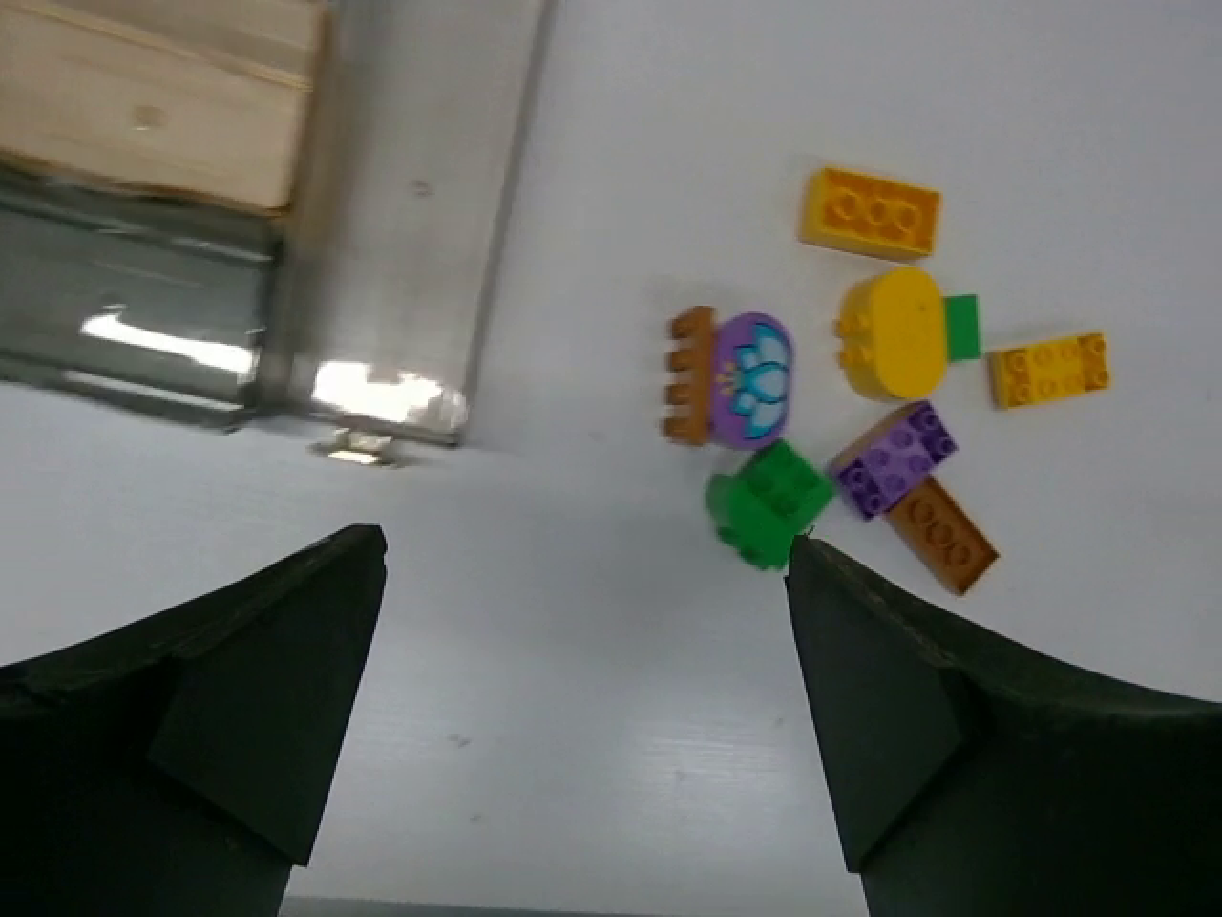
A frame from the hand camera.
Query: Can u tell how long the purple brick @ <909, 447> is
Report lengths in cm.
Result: 6.0 cm.
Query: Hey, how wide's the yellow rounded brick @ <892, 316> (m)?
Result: 0.046 m.
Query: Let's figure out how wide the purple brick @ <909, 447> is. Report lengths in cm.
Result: 3.3 cm.
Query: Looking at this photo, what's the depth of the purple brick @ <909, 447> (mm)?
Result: 375 mm.
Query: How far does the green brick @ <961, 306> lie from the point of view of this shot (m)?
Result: 0.363 m.
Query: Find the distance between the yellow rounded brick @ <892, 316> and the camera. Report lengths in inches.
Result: 14.0 in.
